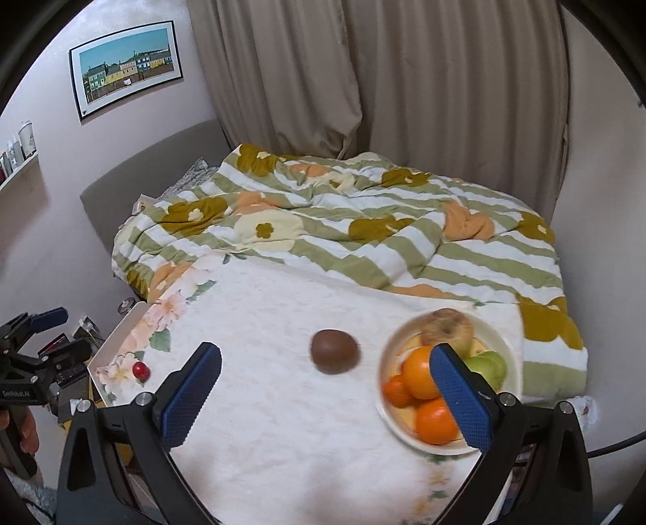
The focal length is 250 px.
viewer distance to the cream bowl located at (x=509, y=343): 0.26m.
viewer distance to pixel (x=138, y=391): 0.30m.
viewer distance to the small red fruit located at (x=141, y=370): 0.31m.
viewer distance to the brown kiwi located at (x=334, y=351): 0.30m.
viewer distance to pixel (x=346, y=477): 0.21m.
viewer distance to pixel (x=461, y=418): 0.07m.
